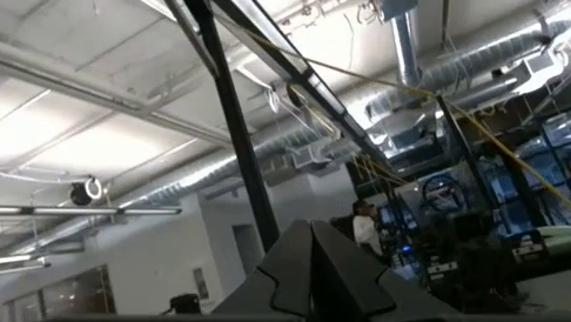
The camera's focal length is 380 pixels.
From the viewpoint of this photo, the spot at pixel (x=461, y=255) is 0.61 meters away.
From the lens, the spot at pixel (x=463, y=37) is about 4.26 meters away.
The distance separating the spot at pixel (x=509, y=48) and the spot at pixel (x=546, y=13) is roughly 0.46 meters.
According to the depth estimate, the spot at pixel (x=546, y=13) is 4.02 meters from the camera.
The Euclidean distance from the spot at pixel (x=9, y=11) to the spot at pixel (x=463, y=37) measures 4.17 meters.
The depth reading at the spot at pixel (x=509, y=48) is 4.28 meters.
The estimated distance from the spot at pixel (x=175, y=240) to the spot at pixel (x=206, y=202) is 0.67 meters.
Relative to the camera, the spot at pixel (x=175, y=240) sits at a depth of 5.24 meters.
